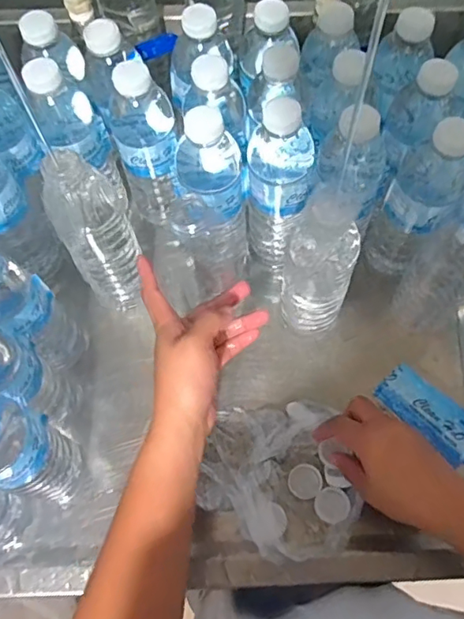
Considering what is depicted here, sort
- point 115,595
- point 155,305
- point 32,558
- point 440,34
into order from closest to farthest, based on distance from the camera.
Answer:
point 115,595, point 155,305, point 32,558, point 440,34

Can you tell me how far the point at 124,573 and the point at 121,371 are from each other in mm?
258

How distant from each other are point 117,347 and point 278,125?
0.953 ft

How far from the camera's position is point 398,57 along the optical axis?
480 mm

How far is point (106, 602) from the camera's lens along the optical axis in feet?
1.068

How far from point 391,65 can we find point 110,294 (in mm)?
359

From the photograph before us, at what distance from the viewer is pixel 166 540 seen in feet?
1.156

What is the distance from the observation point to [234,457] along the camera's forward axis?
1.674ft

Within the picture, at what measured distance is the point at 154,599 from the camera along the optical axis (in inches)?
13.25

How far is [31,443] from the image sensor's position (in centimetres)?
39.1

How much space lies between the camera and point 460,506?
1.317 ft

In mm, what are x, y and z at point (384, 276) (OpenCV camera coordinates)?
(170, -36, 577)

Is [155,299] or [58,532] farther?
[58,532]

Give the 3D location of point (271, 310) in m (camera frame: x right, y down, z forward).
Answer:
(0.043, 0.001, 0.570)

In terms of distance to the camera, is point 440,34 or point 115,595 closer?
point 115,595

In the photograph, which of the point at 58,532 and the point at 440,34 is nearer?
the point at 58,532

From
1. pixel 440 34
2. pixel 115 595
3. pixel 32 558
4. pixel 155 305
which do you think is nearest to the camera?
pixel 115 595

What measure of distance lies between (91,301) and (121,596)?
0.326 meters

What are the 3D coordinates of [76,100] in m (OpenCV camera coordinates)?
(-0.145, -0.194, 0.490)

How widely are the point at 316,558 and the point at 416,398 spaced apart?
0.181 m

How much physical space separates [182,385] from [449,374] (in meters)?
0.307

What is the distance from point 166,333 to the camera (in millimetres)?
407

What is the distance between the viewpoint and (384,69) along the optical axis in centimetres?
49.2
